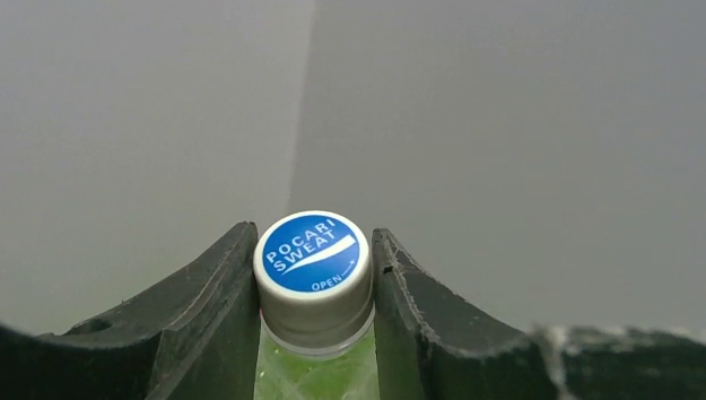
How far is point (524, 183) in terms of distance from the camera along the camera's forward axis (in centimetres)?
57.6

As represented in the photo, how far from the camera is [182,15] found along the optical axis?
44.5cm

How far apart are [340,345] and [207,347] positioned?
47 millimetres

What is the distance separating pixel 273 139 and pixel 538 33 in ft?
1.096

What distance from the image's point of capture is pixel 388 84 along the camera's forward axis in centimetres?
60.2

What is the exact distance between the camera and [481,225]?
607 millimetres

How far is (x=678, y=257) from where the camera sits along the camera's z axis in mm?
539

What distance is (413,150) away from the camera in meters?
0.612

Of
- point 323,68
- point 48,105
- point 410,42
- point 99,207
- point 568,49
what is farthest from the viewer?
point 323,68

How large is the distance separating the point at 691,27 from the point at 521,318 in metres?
0.366

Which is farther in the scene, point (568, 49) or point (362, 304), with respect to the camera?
point (568, 49)

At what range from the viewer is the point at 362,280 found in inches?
4.47

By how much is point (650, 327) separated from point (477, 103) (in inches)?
12.54

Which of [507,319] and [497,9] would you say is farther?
[507,319]

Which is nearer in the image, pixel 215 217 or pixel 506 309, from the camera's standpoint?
pixel 215 217

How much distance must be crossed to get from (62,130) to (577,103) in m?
0.504

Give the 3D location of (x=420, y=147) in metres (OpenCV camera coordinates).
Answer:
(0.083, -0.065, 0.608)

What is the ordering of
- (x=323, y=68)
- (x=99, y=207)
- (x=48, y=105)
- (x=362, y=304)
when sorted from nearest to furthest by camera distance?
1. (x=362, y=304)
2. (x=48, y=105)
3. (x=99, y=207)
4. (x=323, y=68)

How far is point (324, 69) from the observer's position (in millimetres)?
626

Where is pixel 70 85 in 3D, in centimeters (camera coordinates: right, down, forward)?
(-22.9, -9.3, 38.1)

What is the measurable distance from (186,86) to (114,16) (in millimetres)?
89

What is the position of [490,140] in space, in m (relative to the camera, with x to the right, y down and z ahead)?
(0.161, -0.070, 0.577)

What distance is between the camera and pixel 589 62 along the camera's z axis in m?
0.519
